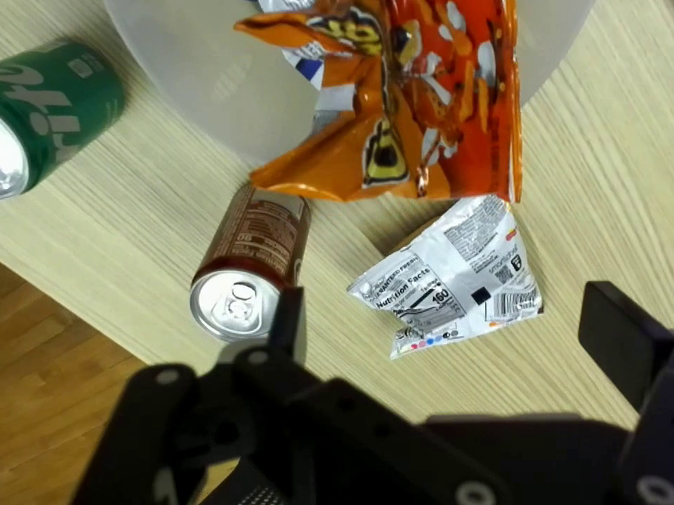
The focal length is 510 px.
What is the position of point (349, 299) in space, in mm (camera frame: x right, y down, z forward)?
(10, 37, 405)

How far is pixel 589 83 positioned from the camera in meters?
0.30

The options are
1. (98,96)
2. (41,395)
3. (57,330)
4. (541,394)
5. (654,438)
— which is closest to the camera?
(654,438)

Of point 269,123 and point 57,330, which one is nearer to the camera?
point 269,123

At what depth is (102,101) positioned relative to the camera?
29.0cm

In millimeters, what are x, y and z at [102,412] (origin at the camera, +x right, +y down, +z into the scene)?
(-761, 518, 1687)

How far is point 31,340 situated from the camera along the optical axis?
1518 millimetres

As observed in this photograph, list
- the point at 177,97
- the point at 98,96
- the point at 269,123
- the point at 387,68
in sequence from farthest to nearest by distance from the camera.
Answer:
the point at 98,96 → the point at 269,123 → the point at 177,97 → the point at 387,68

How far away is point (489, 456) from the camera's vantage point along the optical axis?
3.32 inches

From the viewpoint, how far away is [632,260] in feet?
1.20

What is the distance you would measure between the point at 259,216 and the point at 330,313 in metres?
0.14

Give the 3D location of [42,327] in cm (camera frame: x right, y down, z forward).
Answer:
(-83.9, 21.5, 148.3)

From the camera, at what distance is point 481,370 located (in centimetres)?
44.1

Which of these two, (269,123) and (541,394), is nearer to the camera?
(269,123)

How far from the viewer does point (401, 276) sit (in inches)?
13.88

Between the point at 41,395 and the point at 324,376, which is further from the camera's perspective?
the point at 41,395

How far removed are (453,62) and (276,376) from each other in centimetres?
14.0

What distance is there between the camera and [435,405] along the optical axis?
471 millimetres

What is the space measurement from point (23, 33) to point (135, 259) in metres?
0.17

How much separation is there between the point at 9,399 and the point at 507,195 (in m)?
1.92

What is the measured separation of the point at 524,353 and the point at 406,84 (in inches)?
12.13

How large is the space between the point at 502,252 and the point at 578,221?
58 mm

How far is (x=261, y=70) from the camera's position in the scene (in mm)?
286
